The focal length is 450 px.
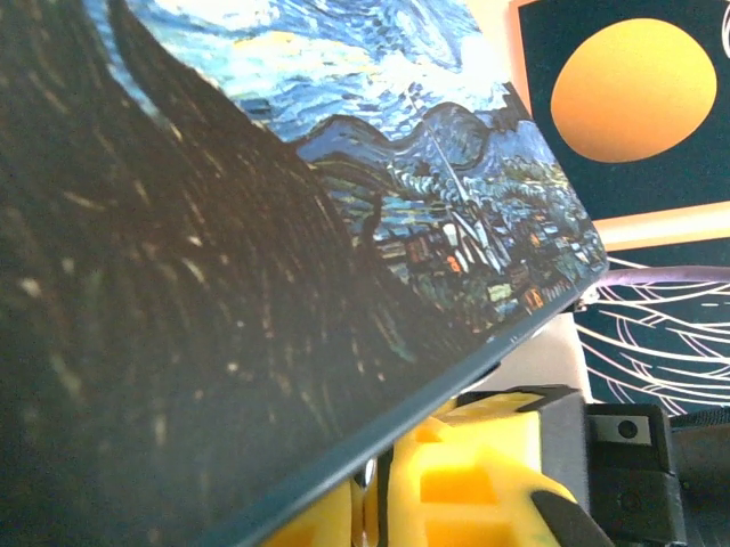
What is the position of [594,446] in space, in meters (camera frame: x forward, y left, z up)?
(0.155, -0.080, -0.059)

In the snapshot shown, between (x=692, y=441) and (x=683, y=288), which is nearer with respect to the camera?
(x=692, y=441)

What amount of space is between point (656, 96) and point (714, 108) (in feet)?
0.207

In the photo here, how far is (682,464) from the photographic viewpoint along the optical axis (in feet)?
0.603

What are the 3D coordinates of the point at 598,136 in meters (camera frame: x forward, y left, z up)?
(0.581, -0.306, 0.182)

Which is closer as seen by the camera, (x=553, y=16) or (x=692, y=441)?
(x=692, y=441)

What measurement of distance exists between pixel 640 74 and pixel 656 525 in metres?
0.597

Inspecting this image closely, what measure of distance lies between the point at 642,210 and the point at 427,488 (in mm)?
612

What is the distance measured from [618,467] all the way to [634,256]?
1.654ft

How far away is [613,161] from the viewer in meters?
0.576

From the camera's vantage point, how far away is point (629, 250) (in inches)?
22.52

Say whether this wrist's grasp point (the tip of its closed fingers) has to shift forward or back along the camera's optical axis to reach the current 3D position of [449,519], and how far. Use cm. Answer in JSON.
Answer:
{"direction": "back", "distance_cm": 3.5}

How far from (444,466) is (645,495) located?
0.352 feet

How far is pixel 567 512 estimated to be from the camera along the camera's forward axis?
2.32 inches

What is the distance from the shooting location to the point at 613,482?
0.145 meters

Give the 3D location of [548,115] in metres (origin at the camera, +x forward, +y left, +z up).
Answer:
(0.605, -0.250, 0.217)

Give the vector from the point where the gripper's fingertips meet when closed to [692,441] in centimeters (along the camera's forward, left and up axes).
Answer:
(9.4, -13.8, -3.6)

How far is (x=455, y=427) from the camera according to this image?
0.100 metres

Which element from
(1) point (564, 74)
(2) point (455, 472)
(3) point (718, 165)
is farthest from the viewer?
(1) point (564, 74)

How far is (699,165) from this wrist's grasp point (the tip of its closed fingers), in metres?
0.623

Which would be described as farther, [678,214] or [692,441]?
[678,214]

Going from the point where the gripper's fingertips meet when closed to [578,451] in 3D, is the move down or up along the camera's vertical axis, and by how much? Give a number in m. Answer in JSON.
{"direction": "down", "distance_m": 0.019}

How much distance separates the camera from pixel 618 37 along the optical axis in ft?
1.864

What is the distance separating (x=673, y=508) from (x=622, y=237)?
513mm

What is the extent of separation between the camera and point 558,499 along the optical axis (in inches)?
2.45

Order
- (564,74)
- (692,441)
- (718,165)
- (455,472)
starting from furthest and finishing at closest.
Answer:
(564,74), (718,165), (692,441), (455,472)

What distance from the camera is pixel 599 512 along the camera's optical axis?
0.143 metres
